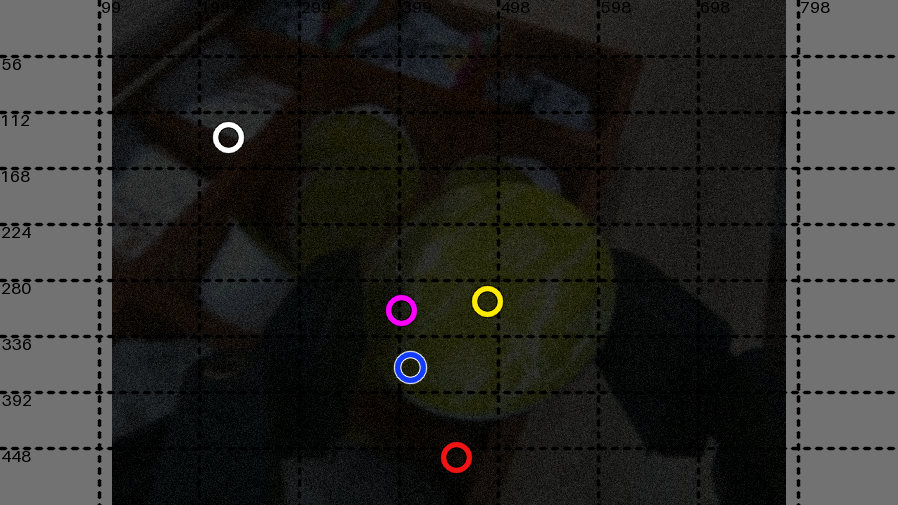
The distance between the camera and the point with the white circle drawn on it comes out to 182 mm.
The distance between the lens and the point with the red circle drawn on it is 120 mm.
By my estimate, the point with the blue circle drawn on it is 81 mm from the camera.
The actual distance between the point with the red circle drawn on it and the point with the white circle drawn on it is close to 149 mm.
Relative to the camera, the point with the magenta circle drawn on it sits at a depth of 87 mm.
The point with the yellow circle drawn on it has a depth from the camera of 84 mm.
